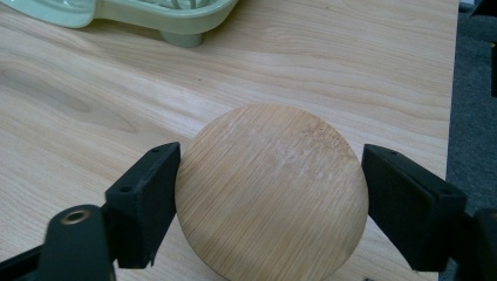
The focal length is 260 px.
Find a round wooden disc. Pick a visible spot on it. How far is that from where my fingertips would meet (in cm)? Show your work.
Where the fingertips would meet: at (268, 155), depth ≈ 11.2 cm
Round wooden disc: at (271, 189), depth ≈ 8.3 cm
Forward = object depth - fingertip depth = 8.3 - 11.2 = -2.9 cm
Right of the fingertips ≈ -0.1 cm
Down from the fingertips ≈ 0.9 cm
Straight-line distance = √(forward² + right² + down²) = √((-2.9)² + (-0.1)² + 0.9²) = 3.0 cm
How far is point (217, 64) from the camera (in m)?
0.24
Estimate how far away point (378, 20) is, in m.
0.26
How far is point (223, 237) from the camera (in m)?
0.08
